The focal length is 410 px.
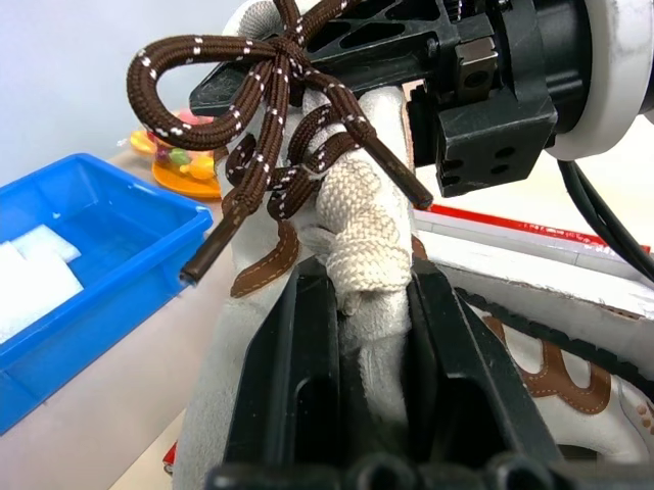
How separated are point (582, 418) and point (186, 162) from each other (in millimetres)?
429

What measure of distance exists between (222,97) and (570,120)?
0.300 ft

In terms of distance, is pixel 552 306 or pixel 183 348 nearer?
pixel 552 306

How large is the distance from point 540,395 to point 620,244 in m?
0.077

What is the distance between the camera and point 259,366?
0.062 meters

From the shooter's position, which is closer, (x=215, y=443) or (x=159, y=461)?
(x=215, y=443)

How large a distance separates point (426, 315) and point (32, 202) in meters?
0.452

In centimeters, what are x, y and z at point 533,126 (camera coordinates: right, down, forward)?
(4.9, -2.9, 9.5)

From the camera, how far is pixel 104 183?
42.4 centimetres

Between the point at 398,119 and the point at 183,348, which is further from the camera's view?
the point at 183,348

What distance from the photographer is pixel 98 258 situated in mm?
374

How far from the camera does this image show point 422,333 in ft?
0.213

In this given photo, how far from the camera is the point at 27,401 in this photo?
0.849 feet

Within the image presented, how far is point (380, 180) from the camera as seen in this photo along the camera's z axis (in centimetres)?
8.0

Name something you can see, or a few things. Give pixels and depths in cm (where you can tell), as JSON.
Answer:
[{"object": "knotted brown laces", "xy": [271, 123]}, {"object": "cream shoe", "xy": [358, 221], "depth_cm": 7.6}]

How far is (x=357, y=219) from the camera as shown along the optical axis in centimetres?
7.6

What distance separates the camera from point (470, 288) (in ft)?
0.723

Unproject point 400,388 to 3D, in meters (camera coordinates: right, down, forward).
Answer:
(0.012, 0.024, 0.067)
